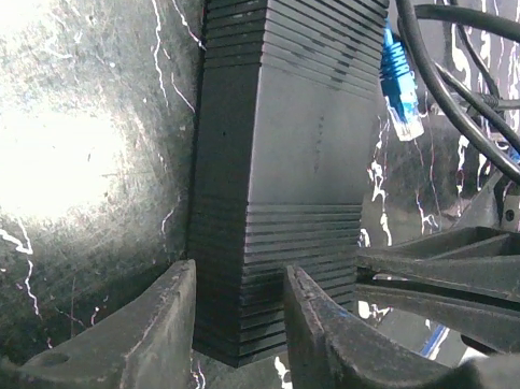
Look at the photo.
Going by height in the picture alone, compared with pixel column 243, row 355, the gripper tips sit higher.
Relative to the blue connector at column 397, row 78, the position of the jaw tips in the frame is lower.
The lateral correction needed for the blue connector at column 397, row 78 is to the right.
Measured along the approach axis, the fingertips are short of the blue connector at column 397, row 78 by 9.9 centimeters.
